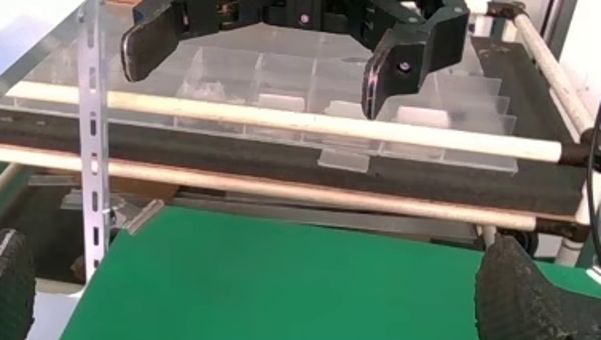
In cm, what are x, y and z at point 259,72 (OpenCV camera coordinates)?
(-7.7, -17.1, 125.0)

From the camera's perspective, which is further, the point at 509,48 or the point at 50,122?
the point at 509,48

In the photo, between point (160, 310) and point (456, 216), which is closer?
point (160, 310)

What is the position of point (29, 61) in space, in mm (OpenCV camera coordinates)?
(-200, -80, 498)

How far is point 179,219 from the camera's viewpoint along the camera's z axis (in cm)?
82.4

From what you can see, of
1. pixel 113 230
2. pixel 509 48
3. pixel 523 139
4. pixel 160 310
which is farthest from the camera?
pixel 509 48

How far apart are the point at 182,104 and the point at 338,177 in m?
0.26

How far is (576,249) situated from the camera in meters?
1.08

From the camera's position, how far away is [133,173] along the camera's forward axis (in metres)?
1.07

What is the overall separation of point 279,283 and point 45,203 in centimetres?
111.8

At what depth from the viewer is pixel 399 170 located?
1.06 metres

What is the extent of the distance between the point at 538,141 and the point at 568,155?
0.04 meters

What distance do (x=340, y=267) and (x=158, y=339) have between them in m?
0.23

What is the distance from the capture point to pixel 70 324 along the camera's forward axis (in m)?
0.65

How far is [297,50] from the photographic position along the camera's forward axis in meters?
1.37

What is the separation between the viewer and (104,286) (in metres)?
0.70

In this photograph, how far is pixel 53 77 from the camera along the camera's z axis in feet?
3.65

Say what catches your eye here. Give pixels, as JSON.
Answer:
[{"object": "shelf post", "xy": [91, 34]}]
